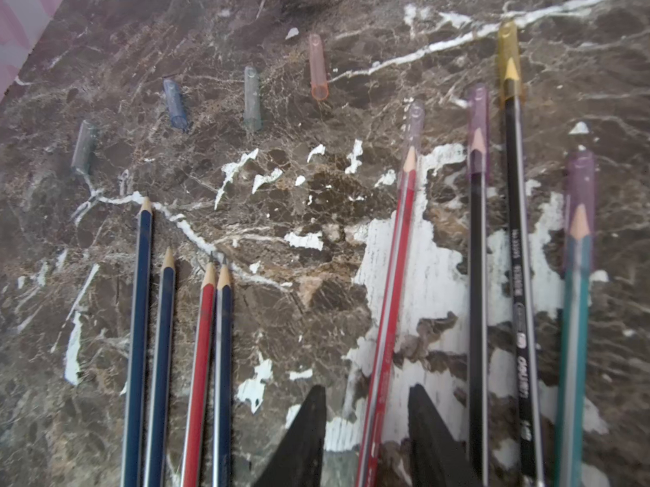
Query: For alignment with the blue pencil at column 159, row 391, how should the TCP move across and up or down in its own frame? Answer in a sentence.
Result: In the gripper's frame, pointing the fingers straight at the blue pencil at column 159, row 391 calls for a shift of 10.3 centimeters left and 3.4 centimeters down.
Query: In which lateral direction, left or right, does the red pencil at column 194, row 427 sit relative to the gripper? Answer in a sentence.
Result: To line up with the red pencil at column 194, row 427, the gripper must shift left.
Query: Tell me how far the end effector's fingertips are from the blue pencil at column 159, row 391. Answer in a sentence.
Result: The Euclidean distance from the gripper fingertips to the blue pencil at column 159, row 391 is 11.2 centimeters.
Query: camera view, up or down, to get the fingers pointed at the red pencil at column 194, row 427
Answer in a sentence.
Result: To face the red pencil at column 194, row 427 head-on, the arm should shift in its camera frame down.
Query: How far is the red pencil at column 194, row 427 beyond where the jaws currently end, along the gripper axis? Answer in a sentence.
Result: Along the gripper's pointing direction, the red pencil at column 194, row 427 lies ahead of the fingertips by 1.4 centimeters.
